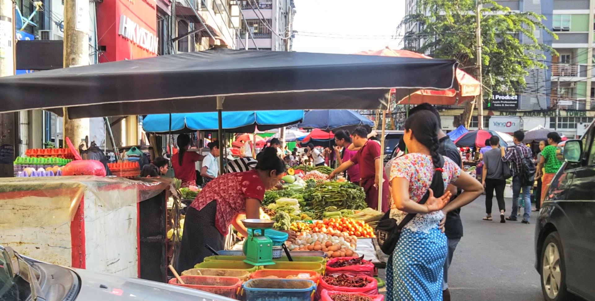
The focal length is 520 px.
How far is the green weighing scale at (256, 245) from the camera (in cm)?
397.1
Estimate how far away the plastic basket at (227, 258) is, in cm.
429.3
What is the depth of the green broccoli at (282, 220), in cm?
718.4
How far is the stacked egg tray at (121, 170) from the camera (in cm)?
501.2
